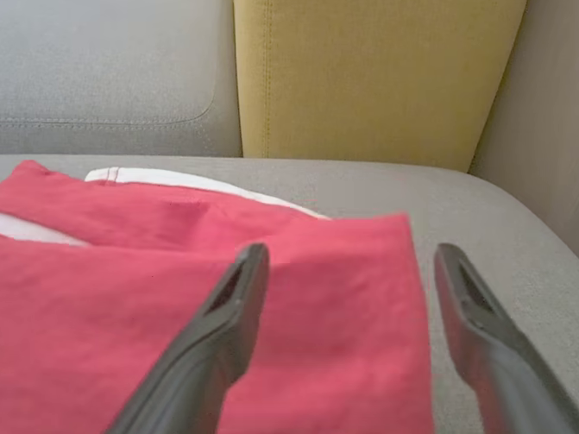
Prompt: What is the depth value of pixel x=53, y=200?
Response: Approximately 0.208 m.

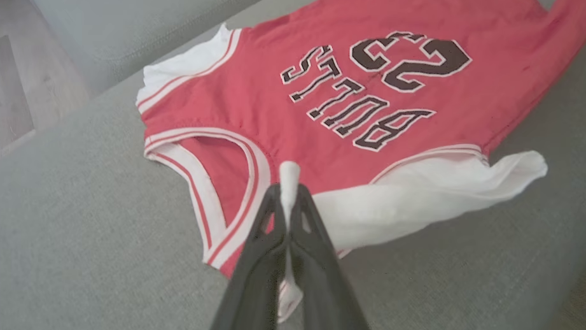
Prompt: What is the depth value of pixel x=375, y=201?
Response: Approximately 0.130 m.

